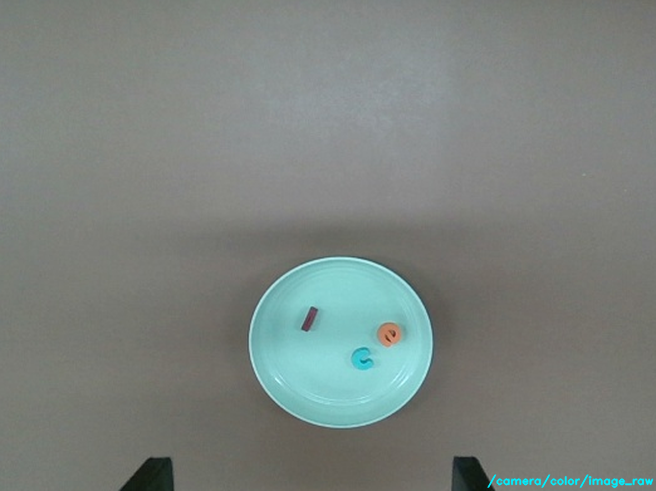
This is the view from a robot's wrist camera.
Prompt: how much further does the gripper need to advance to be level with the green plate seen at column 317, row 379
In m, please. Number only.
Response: 0.387

